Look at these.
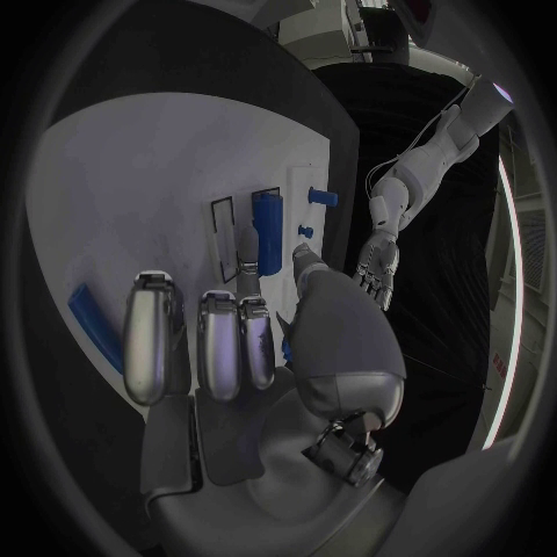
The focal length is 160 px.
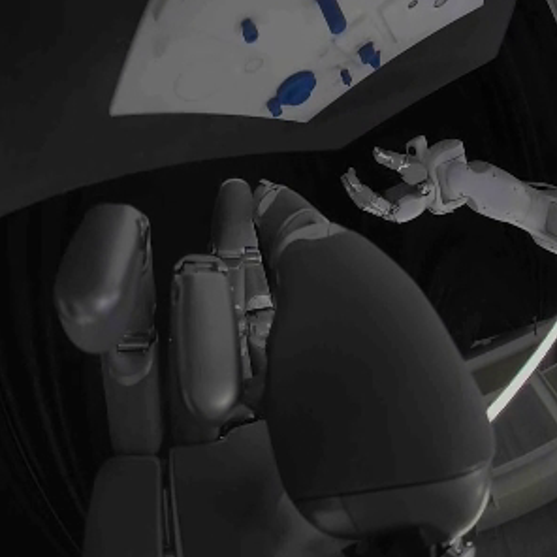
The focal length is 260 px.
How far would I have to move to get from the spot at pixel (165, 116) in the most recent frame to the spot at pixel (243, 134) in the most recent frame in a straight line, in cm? 18.0
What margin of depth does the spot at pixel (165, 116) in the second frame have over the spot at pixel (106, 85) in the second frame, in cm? 9.1
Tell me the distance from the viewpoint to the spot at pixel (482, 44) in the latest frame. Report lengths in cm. 35.5
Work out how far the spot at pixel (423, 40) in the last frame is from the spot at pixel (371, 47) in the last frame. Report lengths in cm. 14.2
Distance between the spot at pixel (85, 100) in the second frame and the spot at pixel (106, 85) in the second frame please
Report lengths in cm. 2.3
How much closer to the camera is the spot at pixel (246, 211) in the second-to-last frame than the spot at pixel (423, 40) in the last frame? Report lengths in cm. 18.2
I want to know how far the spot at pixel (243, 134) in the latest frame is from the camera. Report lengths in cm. 41.9
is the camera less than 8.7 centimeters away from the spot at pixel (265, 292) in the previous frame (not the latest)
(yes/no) No
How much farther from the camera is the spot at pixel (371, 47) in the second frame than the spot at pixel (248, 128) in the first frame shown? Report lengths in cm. 15.6
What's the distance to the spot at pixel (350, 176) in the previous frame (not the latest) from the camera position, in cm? 43.7
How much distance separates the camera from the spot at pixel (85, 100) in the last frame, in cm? 17.1
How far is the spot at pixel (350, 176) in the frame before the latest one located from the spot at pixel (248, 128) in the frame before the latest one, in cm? 44.7
